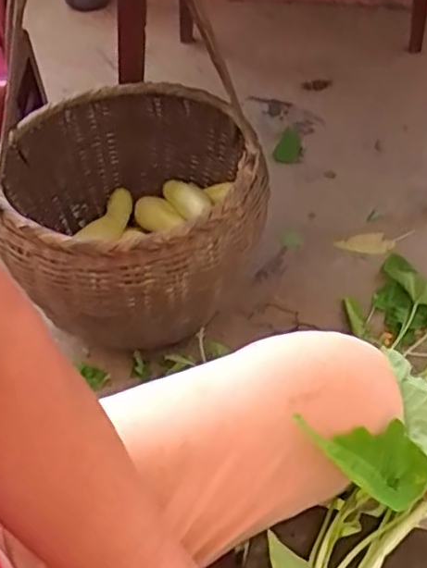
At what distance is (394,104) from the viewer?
1313 mm

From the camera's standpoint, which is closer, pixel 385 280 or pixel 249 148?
pixel 249 148

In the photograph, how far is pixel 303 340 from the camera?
440 millimetres

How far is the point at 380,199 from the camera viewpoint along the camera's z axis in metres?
1.220

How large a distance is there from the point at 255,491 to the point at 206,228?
436 mm

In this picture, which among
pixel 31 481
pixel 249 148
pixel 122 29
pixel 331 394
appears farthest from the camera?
pixel 122 29

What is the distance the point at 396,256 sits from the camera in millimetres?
1118

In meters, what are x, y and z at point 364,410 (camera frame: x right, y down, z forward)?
(0.098, 0.082, 0.409)

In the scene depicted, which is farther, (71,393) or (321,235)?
(321,235)

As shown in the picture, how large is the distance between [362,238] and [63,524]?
0.931 meters

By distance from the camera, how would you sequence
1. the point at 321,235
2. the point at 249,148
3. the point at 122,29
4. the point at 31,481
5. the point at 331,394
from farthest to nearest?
1. the point at 321,235
2. the point at 122,29
3. the point at 249,148
4. the point at 331,394
5. the point at 31,481

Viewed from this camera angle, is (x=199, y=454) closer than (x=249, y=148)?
Yes

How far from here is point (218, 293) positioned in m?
0.875

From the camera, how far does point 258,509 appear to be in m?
0.412

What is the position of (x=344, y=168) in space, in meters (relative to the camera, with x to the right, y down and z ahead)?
(0.269, -0.238, 1.291)

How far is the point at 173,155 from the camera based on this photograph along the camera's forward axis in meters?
1.102

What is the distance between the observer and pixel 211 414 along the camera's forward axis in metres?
0.422

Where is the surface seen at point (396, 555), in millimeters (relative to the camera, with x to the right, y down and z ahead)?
(132, 195, 452)

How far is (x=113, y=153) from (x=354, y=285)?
479mm

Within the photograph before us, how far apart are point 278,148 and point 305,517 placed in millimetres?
1002

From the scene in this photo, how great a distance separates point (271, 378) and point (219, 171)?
0.697 m

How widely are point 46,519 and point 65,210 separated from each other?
31.22 inches

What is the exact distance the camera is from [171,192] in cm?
105.9
